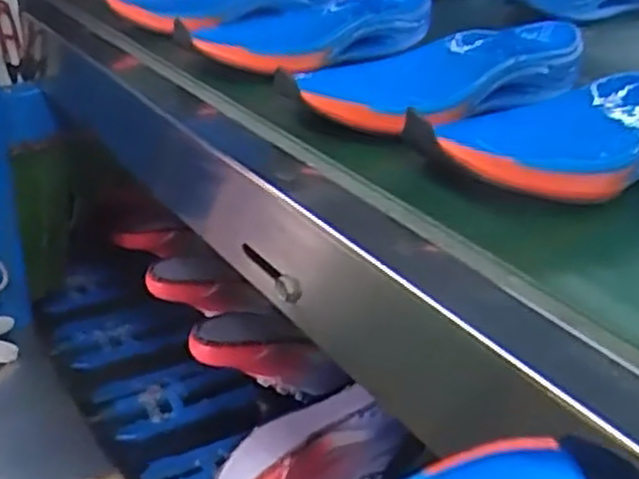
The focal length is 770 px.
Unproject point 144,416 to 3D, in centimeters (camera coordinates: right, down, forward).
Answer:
(-19.8, 20.2, 85.6)

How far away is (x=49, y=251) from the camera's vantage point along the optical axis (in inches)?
39.17

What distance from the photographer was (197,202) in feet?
1.790

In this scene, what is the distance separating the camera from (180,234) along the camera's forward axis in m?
0.991

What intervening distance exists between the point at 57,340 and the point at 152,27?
43.4 cm

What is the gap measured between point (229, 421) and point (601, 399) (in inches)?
23.91

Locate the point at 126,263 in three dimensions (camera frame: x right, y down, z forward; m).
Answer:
(-0.263, 0.033, 1.026)

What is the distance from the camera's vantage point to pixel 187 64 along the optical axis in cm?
64.4

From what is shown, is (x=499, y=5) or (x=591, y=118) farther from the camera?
(x=499, y=5)

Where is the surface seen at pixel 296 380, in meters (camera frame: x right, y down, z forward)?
(-0.028, 0.157, 0.866)

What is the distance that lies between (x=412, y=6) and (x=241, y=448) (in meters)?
0.457

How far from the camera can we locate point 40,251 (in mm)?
993

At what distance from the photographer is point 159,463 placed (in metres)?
0.798

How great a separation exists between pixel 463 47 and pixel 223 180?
0.234 meters

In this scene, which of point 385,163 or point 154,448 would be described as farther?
point 154,448

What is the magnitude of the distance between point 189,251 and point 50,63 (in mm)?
300

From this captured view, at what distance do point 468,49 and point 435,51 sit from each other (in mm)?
24

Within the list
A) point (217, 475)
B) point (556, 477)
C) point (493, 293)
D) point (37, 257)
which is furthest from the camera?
point (37, 257)

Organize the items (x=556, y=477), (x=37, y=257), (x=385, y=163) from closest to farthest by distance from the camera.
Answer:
(x=556, y=477) → (x=385, y=163) → (x=37, y=257)

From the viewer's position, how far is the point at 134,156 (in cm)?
62.5

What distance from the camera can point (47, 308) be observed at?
3.429 feet

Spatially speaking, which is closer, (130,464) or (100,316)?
(130,464)

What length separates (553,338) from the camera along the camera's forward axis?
342mm
